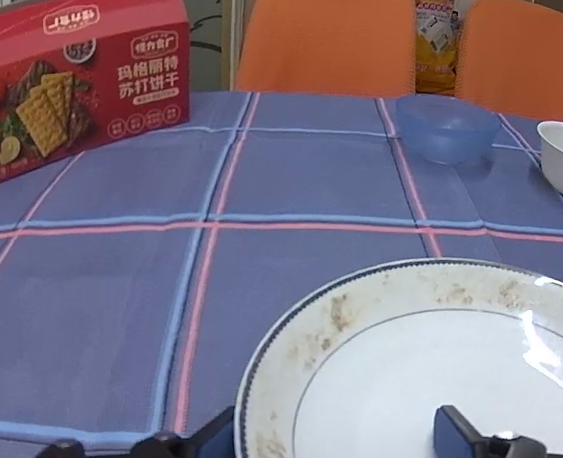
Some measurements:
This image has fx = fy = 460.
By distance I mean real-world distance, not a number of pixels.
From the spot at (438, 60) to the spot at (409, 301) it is 123.5 cm.
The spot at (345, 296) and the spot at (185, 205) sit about 18.7 cm from each other.
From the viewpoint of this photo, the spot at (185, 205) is 33.3 cm away.
